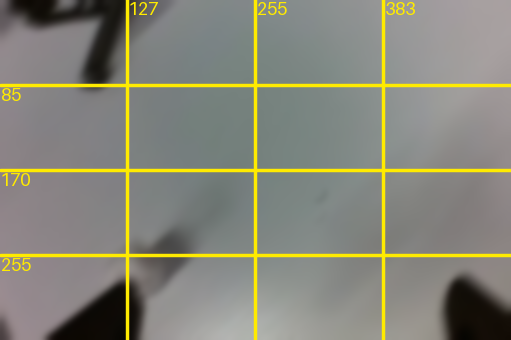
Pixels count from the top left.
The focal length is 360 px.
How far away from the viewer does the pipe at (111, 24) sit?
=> 385 millimetres.
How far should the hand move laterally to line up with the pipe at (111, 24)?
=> Left: 224 millimetres.
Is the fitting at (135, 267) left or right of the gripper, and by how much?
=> Left: 121 millimetres.
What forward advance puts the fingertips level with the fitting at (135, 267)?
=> 102 millimetres.
